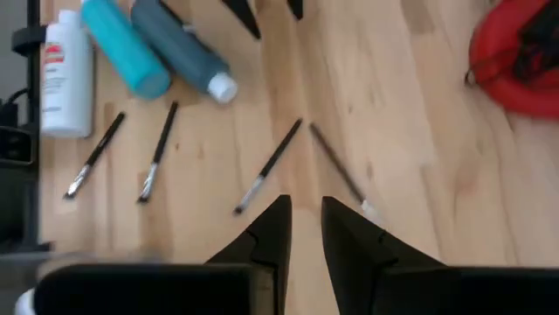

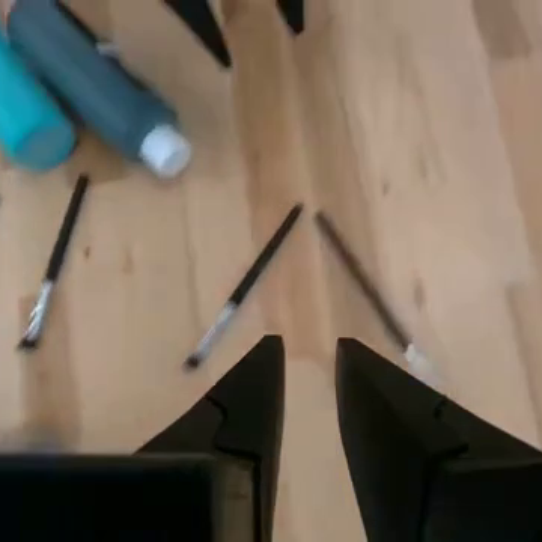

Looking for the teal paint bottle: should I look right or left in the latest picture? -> left
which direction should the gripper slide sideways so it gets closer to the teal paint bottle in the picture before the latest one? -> left
